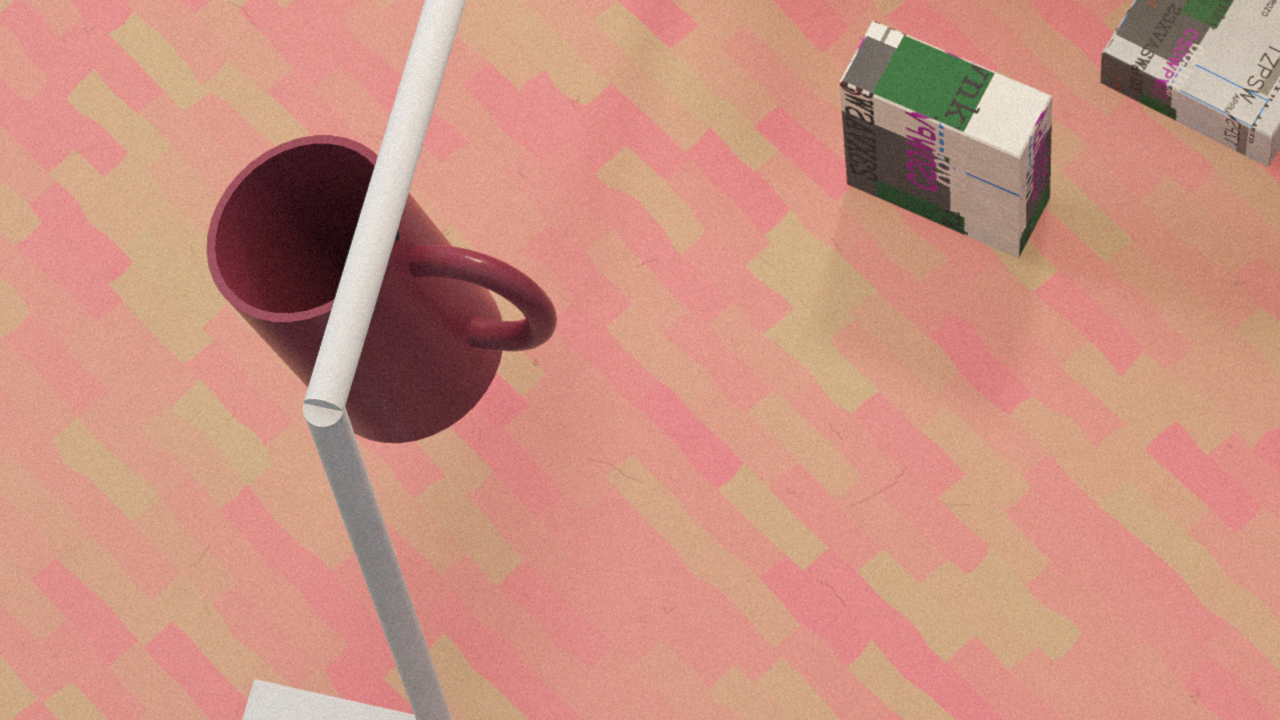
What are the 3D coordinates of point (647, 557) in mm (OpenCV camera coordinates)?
(3, 74, 1761)

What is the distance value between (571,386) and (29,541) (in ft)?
0.705

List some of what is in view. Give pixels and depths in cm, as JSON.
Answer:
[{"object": "box", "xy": [946, 138], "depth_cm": 172.9}]

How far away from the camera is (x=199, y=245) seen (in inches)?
71.83

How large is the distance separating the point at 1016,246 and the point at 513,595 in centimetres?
23.4

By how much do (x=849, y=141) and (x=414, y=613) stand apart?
0.306 metres

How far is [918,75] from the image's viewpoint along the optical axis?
5.672 ft

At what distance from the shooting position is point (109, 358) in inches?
71.20

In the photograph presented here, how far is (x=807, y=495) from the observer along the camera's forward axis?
1.766 meters

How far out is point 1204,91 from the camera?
5.868ft

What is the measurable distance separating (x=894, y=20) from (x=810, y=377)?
0.155m

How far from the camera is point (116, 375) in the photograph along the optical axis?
180.6cm

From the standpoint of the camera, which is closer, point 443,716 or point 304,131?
point 443,716

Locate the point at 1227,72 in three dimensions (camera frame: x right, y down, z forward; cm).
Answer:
(22.5, -11.0, 179.1)

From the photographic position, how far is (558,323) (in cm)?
180.1

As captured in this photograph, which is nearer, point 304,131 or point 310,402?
point 310,402

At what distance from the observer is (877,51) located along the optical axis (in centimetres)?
173.4
